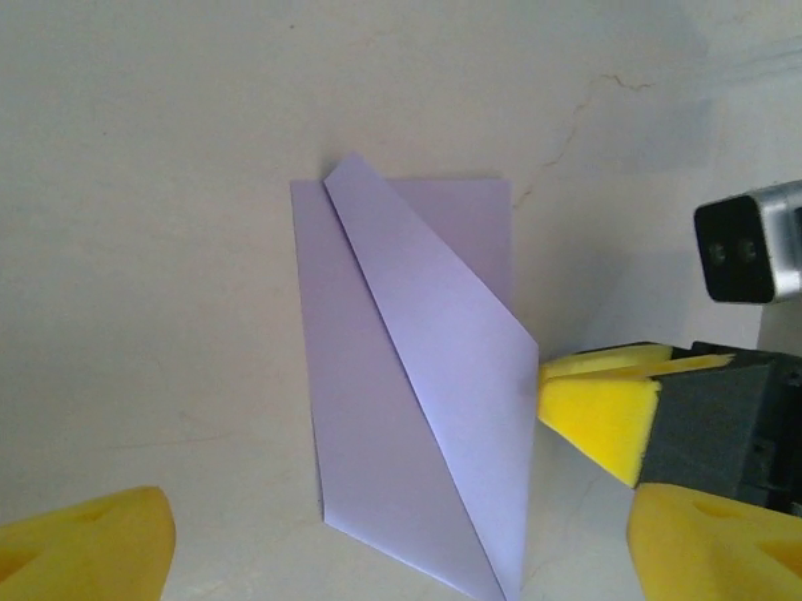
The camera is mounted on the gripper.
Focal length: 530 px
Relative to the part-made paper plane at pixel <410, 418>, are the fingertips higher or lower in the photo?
Lower
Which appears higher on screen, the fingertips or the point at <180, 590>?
The fingertips
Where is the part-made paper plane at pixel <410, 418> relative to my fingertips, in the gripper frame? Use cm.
Right: 0.5 centimetres, then down: 3.8 centimetres, then forward: 8.0 centimetres
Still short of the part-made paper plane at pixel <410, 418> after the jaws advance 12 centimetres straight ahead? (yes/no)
No
